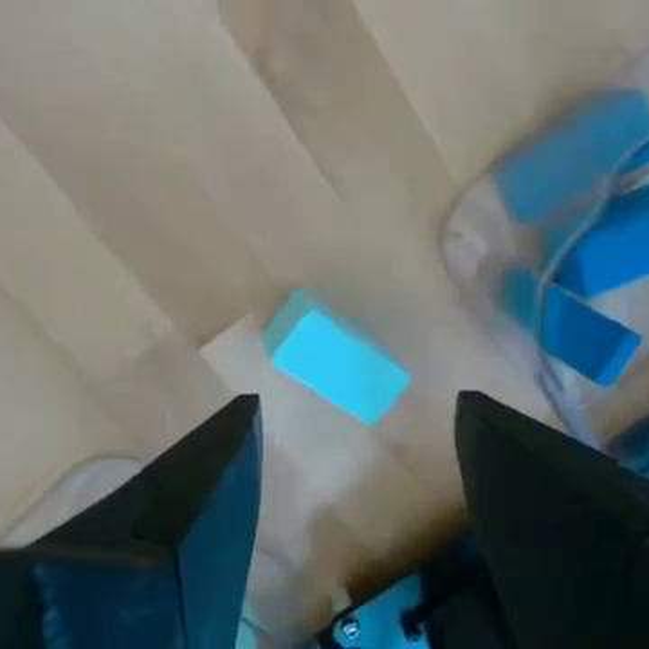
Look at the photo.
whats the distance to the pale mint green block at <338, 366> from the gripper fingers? Close to 14 cm.
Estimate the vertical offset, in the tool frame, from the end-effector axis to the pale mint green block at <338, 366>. It's 5 cm down in the gripper's frame.
